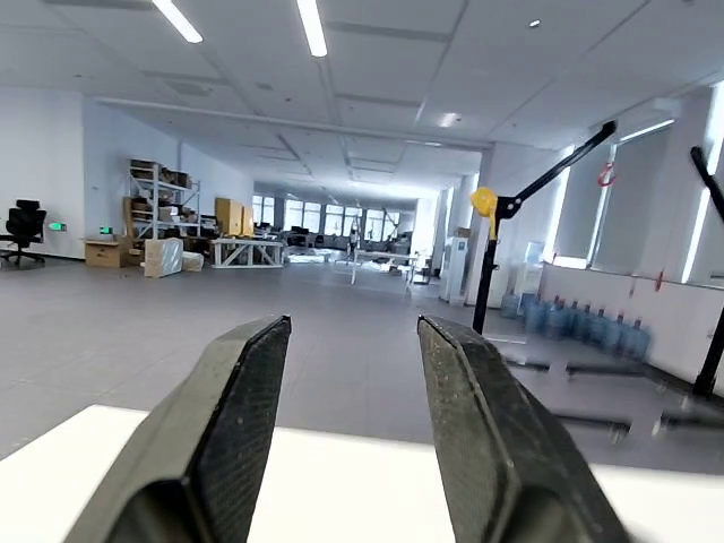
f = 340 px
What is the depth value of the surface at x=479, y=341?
Roughly 76 mm.
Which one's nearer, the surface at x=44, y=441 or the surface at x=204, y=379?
The surface at x=204, y=379.
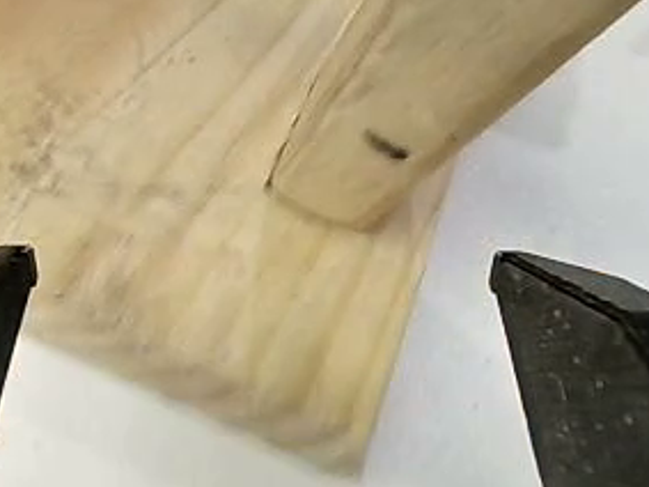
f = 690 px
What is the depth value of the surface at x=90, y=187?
Roughly 134 mm.
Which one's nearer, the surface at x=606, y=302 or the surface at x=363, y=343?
The surface at x=606, y=302.
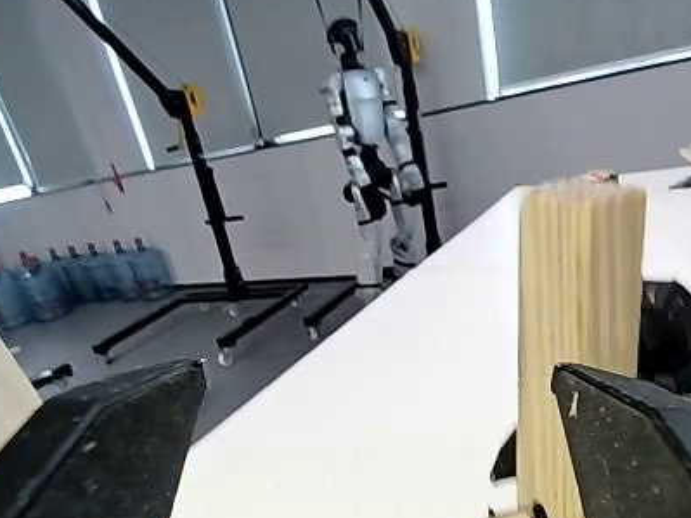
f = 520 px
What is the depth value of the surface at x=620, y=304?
Roughly 124 mm.
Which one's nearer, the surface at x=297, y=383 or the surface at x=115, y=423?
The surface at x=115, y=423.
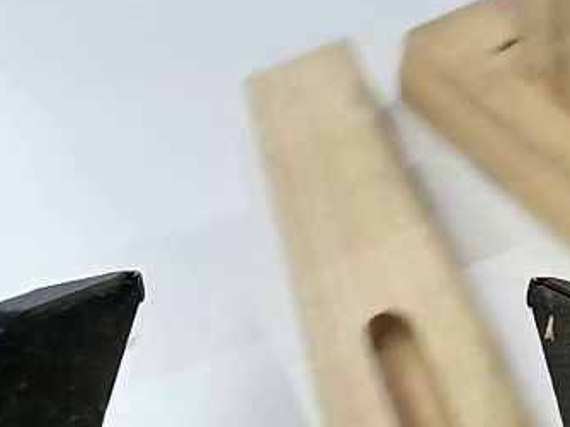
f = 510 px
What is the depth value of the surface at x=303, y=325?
Roughly 110 mm.
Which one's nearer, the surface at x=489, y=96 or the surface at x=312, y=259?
The surface at x=312, y=259.
